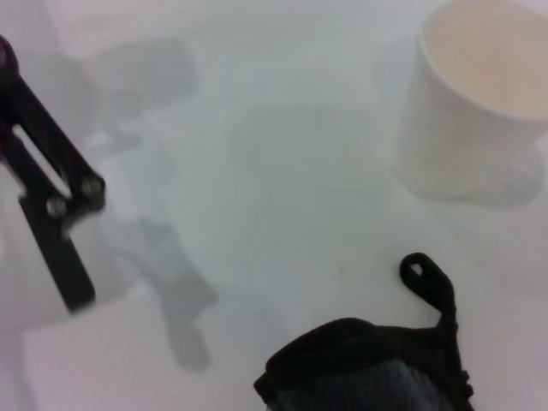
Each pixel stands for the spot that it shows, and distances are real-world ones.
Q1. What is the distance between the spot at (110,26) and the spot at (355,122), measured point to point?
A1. Going straight from the spot at (110,26) to the spot at (355,122) covers 0.168 m.

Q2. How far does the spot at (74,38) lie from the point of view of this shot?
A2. The distance from the camera to the spot at (74,38) comes out to 0.325 m.

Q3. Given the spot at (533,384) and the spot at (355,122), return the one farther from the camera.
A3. Comparing the spot at (533,384) with the spot at (355,122), the object at greater depth is the spot at (355,122).

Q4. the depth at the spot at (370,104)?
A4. The camera is separated from the spot at (370,104) by 0.326 m.

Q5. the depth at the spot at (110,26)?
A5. The camera is separated from the spot at (110,26) by 0.333 m.

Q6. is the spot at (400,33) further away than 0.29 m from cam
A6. yes

